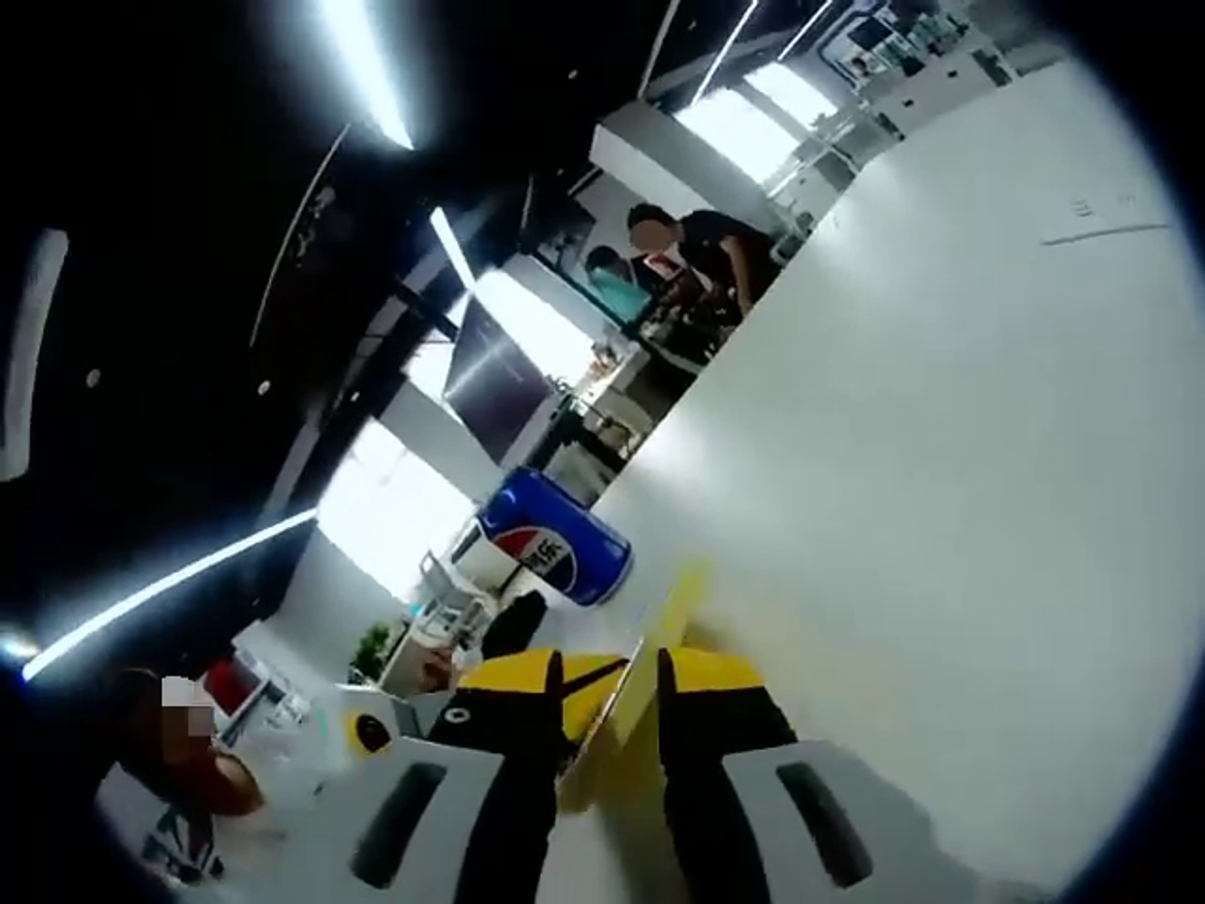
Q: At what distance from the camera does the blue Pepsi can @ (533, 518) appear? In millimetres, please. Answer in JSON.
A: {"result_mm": 265}
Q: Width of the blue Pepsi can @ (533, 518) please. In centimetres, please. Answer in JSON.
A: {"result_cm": 5.7}
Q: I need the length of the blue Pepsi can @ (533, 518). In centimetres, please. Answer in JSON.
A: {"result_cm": 10.7}
